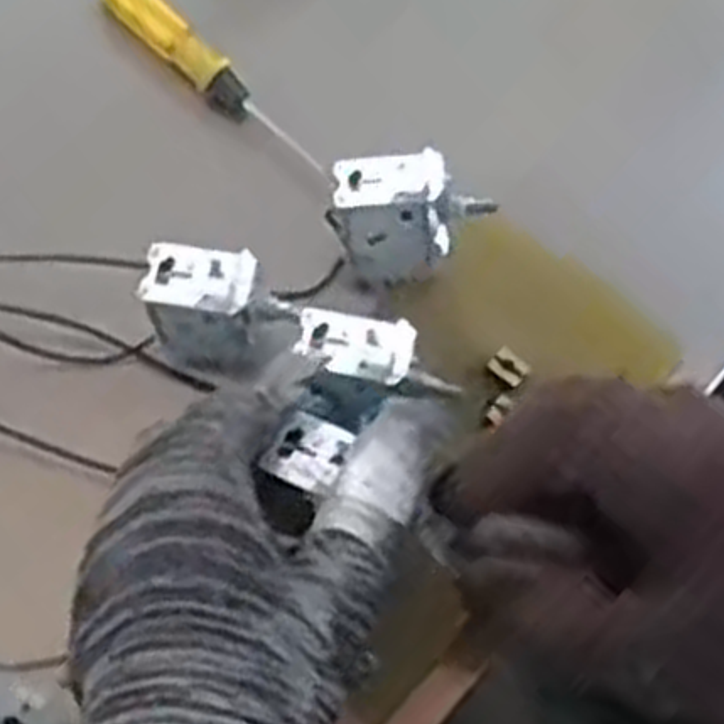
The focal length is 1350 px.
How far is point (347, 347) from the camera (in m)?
0.441
